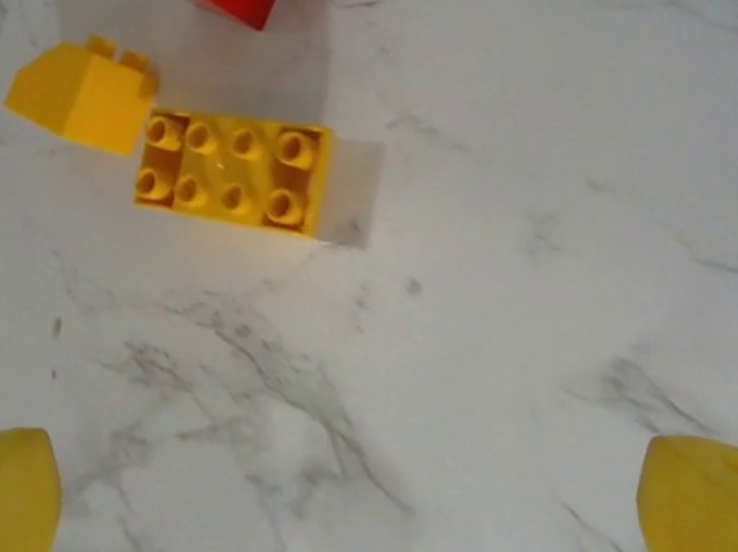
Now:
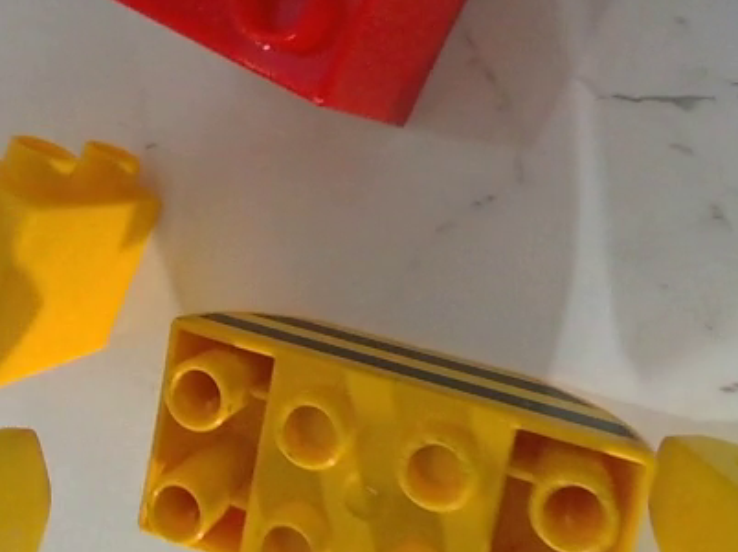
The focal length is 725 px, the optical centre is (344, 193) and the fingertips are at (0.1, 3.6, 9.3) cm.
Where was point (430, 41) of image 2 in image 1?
out of view
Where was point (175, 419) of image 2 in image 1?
[150, 148]
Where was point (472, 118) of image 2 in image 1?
[290, 24]
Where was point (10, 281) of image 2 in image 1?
[82, 86]
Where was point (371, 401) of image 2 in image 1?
[225, 124]
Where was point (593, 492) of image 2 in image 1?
[299, 137]
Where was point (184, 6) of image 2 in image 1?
out of view
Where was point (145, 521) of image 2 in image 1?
[137, 196]
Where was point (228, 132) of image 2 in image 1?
[186, 43]
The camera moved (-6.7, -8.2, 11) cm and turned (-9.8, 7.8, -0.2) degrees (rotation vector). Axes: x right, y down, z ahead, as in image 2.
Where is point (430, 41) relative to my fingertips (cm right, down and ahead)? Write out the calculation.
Same point in image 1: out of view, so can't triangulate
Depth by eye: about 9.8 cm
Right of the camera = (x - centre x) * depth / focal length = (430 - 344) * 9.8 / 725 = 1.2 cm
Down from the camera = (y - centre y) * depth / focal length = (41 - 193) * 9.8 / 725 = -2.1 cm
From the fingertips = (right, down, depth) - fingertips = (1.2, -2.1, 9.8) - (0.1, 3.6, 9.3) = (1.1, -5.7, 0.5) cm
Between the fingers? no
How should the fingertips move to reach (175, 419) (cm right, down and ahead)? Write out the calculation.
Same point in image 1: (150, 148)
Lens distortion: small
Without the rotation = (150, 148) rotated by (9.8, -7.8, 0.2) degrees = (33, 14)
Parallax in y = 14 - 419 = -405 px
Pixels from centre = 14 - 193 = -179 px
Depth = (focal length * move down - pixels from centre * move ahead) / parallax = (725 * (-8.2) - (-179) * 11) / (-405) = (-5945 - (-1969)) / (-405) = -3976 / (-405) = 9.8 cm
Right of the camera = (x - centre x) * depth / focal length = (175 - 344) * 9.8 / 725 = -2.3 cm
Down from the camera = (y - centre y) * depth / focal length = (419 - 193) * 9.8 / 725 = 3.1 cm
From the fingertips = (right, down, depth) - fingertips = (-2.3, 3.1, 9.8) - (0.1, 3.6, 9.3) = (-2.4, -0.5, 0.5) cm
Between the fingers? maybe
